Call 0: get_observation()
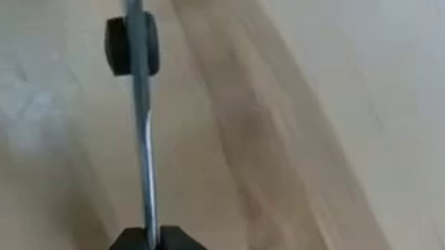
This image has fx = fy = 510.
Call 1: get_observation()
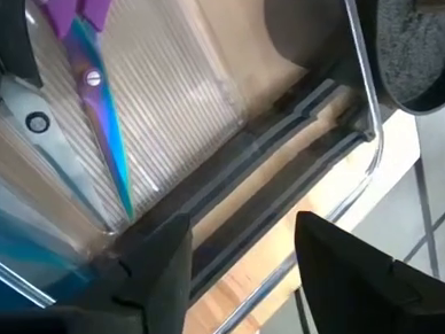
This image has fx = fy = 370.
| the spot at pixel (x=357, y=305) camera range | 7.0 cm. |
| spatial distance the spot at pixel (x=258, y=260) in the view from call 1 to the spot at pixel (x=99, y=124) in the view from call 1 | 16.7 cm. |
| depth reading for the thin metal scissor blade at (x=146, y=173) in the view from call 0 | 10.1 cm. |
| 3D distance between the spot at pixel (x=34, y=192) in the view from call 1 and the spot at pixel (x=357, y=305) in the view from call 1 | 18.1 cm. |
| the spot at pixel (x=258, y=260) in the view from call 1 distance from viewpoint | 30.0 cm. |
